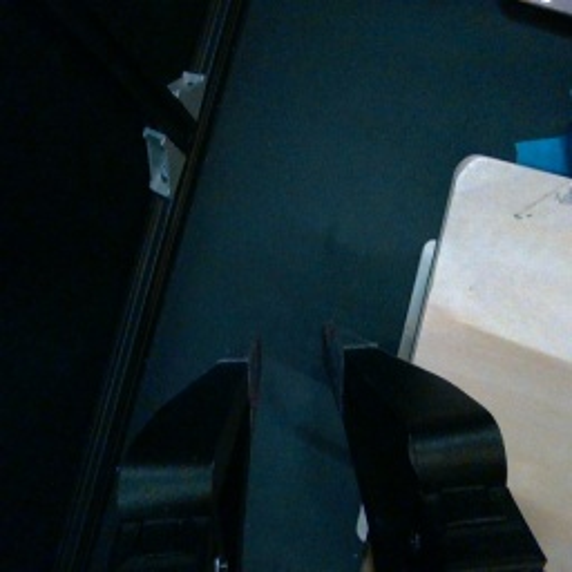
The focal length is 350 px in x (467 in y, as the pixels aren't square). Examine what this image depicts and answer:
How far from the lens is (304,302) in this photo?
27.0 cm

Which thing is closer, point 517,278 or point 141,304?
point 517,278

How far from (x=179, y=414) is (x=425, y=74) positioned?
10.47 inches

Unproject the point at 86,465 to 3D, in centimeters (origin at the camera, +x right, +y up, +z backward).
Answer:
(-16.9, -10.9, -28.8)

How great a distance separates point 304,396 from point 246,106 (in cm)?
19.0

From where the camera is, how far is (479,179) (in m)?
0.137

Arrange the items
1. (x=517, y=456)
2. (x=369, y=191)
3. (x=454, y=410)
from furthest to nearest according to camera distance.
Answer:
(x=369, y=191)
(x=517, y=456)
(x=454, y=410)

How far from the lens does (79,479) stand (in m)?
0.288

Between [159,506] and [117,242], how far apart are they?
0.793ft

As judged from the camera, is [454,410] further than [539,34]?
No

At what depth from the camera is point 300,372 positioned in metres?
0.265

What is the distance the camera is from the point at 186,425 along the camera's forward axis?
0.081 metres

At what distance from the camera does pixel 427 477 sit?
71 millimetres

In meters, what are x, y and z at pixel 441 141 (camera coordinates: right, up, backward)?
(0.113, 0.083, -0.256)

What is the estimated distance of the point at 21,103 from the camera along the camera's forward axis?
189 mm

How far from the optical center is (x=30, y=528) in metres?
0.266

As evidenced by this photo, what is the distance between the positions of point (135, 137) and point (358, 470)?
24.4 centimetres

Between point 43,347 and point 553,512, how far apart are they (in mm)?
288

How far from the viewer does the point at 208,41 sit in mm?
304

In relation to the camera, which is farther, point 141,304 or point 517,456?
point 141,304

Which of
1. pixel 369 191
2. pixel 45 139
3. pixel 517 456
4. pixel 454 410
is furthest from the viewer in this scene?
pixel 369 191

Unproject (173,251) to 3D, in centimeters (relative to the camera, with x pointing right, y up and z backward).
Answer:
(-10.0, 2.6, -30.2)

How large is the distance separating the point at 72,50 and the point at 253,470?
242mm
